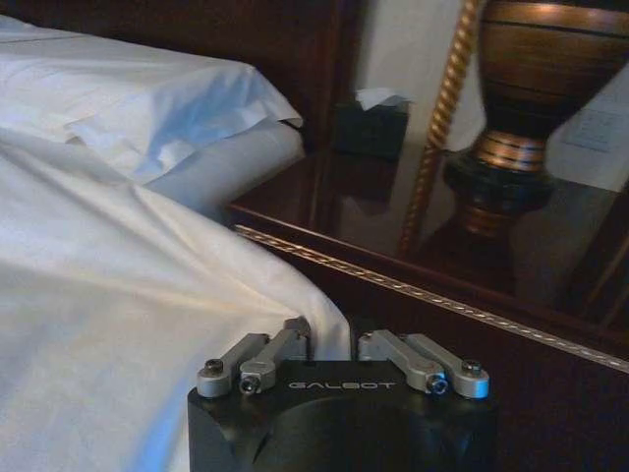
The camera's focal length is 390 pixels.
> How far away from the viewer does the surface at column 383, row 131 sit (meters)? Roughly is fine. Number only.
0.65
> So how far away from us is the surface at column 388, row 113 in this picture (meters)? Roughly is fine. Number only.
0.64
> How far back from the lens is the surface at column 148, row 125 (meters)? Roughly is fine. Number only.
0.52
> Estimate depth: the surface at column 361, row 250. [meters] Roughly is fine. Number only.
0.43
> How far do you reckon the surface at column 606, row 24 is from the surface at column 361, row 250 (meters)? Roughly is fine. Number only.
0.34
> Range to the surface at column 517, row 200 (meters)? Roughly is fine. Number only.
0.54
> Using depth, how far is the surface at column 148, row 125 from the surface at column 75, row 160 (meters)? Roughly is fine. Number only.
0.13
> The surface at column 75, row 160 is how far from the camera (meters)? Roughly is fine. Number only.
0.55
